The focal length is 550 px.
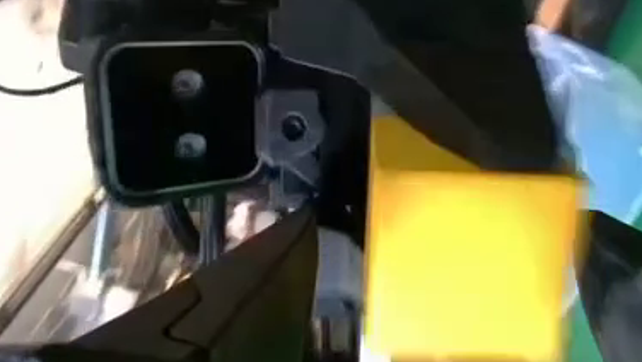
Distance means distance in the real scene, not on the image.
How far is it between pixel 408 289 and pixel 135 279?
561.4cm

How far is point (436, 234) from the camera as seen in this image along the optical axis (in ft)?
0.265

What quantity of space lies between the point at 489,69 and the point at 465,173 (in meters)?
0.024

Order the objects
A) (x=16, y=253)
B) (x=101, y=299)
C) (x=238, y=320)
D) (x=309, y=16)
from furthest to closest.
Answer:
(x=101, y=299) → (x=16, y=253) → (x=309, y=16) → (x=238, y=320)

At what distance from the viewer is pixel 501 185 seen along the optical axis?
75 mm

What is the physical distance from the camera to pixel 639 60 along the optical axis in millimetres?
373

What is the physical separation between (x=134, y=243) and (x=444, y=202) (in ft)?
18.244

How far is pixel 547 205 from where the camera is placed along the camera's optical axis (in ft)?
0.246

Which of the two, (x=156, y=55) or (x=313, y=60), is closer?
(x=313, y=60)

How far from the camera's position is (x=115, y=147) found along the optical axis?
152 mm

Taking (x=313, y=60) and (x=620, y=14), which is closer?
(x=313, y=60)

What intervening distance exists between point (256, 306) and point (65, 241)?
5.122 m

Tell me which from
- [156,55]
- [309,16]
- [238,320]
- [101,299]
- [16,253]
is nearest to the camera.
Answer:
[238,320]

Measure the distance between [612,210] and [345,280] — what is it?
0.271 m

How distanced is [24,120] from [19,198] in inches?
22.11

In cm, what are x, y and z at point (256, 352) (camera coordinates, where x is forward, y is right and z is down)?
(7.5, -0.8, 2.2)

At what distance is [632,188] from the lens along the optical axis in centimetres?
32.8

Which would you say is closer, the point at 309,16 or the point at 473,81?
the point at 473,81

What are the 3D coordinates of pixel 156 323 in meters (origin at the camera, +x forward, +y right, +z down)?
(0.066, -0.018, 0.016)

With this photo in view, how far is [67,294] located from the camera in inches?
191.54

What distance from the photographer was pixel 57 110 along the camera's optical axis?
4.513m

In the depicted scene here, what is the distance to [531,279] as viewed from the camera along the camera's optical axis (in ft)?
0.258

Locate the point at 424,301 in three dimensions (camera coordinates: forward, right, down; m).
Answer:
(0.085, 0.016, 0.018)
